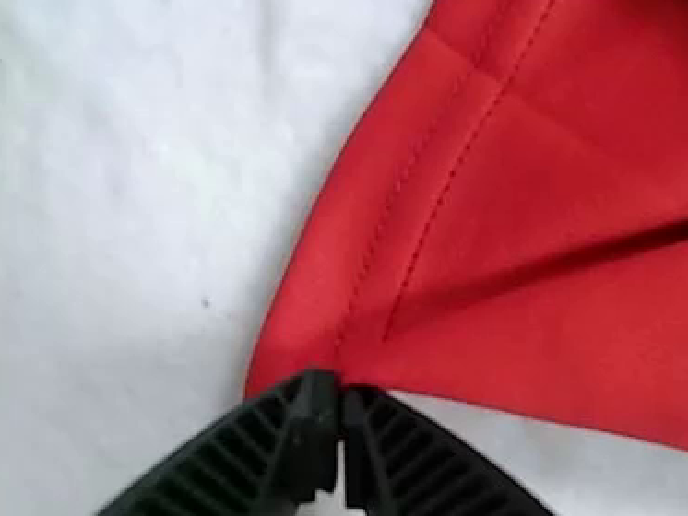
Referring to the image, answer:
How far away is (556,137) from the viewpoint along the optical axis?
138mm

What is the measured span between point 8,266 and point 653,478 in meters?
0.119

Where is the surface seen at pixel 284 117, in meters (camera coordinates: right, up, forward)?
(-0.011, 0.025, 0.152)

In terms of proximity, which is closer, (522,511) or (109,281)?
(522,511)

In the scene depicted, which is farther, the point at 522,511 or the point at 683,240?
the point at 683,240

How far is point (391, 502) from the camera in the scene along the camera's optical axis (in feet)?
0.326

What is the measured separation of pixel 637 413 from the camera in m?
0.130

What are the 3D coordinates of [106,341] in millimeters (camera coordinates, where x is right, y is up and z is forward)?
(-43, -15, 151)

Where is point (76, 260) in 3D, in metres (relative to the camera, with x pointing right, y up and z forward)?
(-0.048, -0.001, 0.154)

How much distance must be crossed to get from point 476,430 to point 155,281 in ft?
0.205

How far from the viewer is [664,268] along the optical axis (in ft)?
0.431

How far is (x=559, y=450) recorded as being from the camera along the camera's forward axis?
0.449 ft

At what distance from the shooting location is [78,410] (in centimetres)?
15.0

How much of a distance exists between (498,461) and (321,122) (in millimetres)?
67

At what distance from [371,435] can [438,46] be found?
0.071m

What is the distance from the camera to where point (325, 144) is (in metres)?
0.150

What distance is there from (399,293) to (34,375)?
68mm

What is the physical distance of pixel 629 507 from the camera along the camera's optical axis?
0.134 metres

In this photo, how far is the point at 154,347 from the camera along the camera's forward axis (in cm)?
14.9
